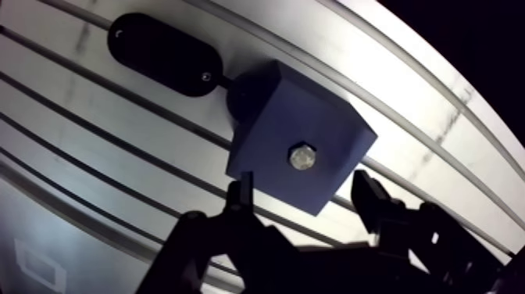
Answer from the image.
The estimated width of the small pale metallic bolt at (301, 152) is 1.7 centimeters.
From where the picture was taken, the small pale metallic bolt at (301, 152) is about 18.8 centimeters away.
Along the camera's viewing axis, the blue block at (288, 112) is 17.9 centimeters out.
